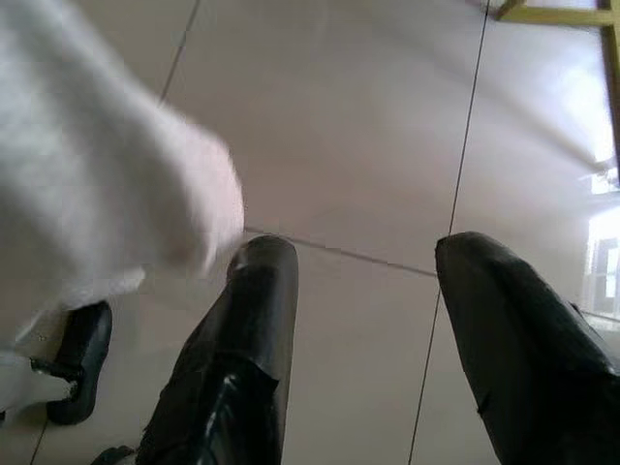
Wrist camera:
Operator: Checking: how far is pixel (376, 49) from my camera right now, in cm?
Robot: 75.0 cm
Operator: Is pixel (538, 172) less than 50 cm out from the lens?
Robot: No
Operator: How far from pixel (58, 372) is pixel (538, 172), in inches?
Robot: 33.0 in
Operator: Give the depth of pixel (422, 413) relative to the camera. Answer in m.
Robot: 0.642 m
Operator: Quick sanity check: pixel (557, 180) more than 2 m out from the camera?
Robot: No
